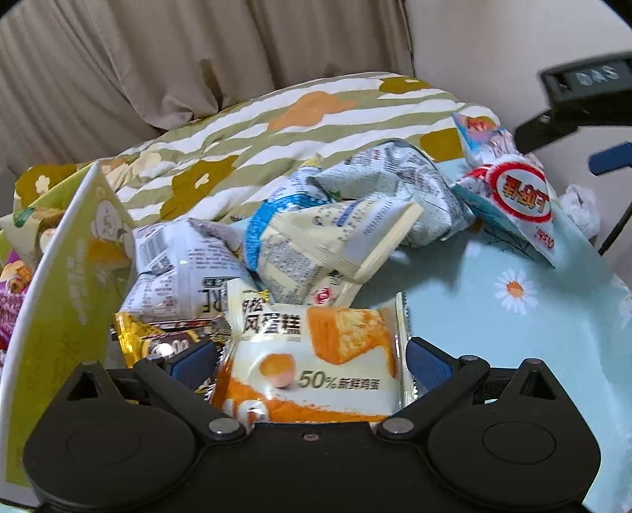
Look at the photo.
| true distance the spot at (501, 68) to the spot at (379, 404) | 100cm |
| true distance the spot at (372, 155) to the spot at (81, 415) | 21cm |
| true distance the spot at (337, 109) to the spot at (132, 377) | 88cm |
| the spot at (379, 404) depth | 12cm |
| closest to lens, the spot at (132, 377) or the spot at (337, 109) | The spot at (132, 377) |
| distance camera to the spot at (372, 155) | 19cm |
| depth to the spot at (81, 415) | 5cm |
